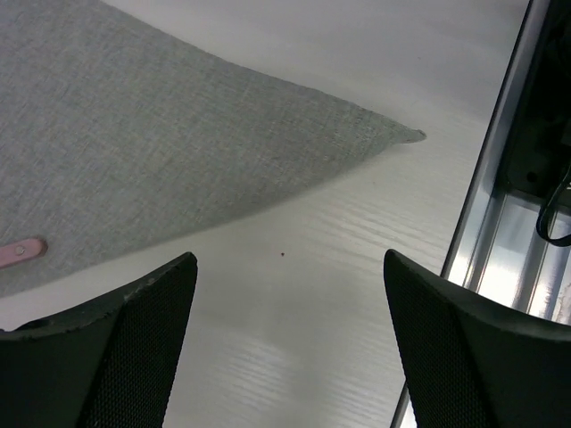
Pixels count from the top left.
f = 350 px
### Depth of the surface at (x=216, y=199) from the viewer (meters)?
0.220

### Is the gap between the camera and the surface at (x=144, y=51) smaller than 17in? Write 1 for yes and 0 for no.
1

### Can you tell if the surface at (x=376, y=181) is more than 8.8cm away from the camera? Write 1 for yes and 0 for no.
1

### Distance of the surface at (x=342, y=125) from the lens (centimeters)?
22.5

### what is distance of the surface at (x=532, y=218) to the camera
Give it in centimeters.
20.8

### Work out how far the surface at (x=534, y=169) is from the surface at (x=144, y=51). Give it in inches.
10.4

